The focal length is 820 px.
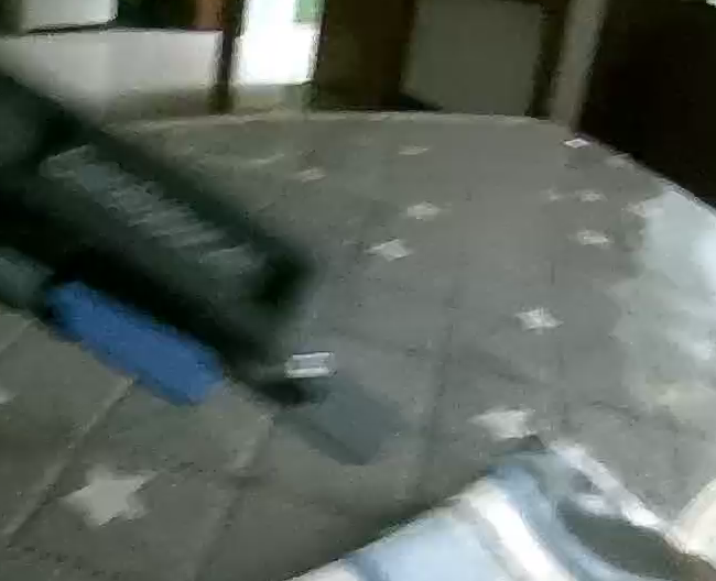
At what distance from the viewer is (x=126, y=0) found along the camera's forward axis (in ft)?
14.323

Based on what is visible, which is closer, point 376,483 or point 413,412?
point 376,483

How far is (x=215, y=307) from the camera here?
13.9cm

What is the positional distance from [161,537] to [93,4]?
4.254 meters

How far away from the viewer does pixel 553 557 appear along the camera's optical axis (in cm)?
23.6

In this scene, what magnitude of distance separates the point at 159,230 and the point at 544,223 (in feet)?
1.437

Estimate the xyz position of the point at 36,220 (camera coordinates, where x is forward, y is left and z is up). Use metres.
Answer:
(0.126, 0.051, 0.013)

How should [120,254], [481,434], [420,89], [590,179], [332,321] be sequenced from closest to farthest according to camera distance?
[120,254] < [481,434] < [332,321] < [590,179] < [420,89]

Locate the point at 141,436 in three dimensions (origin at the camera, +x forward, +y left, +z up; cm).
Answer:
(26.7, 7.3, -4.9)

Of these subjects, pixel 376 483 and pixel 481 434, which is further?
pixel 481 434

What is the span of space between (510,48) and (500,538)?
2603 millimetres

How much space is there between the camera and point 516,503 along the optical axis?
24.9cm

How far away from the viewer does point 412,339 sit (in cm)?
36.2

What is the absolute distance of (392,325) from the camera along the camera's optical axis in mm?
372

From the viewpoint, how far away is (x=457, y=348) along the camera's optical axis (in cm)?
36.5

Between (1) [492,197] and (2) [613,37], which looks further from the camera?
(2) [613,37]

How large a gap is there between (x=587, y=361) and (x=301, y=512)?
0.190 metres

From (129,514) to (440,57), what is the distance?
9.261 ft

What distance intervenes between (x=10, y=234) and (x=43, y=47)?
157.39 inches

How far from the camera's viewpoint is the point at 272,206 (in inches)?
18.30

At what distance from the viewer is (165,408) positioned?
283 millimetres

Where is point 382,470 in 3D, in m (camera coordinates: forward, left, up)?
(0.278, -0.009, -0.061)

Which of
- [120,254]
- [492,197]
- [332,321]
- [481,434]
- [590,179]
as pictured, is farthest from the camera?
[590,179]
